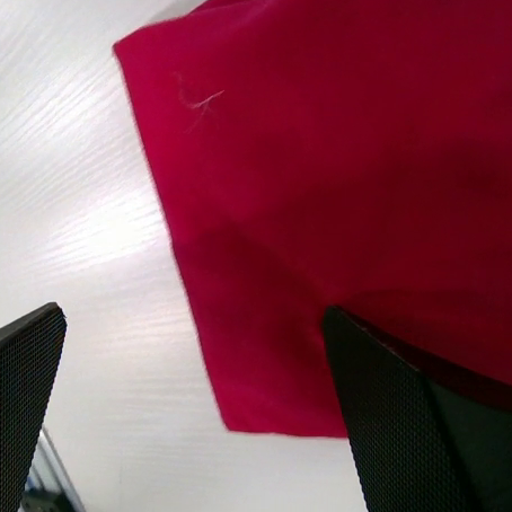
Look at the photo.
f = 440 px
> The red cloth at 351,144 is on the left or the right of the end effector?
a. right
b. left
a
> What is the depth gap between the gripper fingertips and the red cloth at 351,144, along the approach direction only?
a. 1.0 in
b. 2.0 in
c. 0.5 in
a
